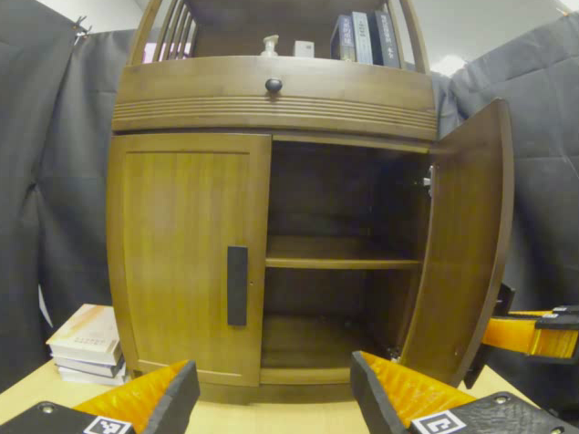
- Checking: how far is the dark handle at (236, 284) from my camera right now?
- about 44.0 cm
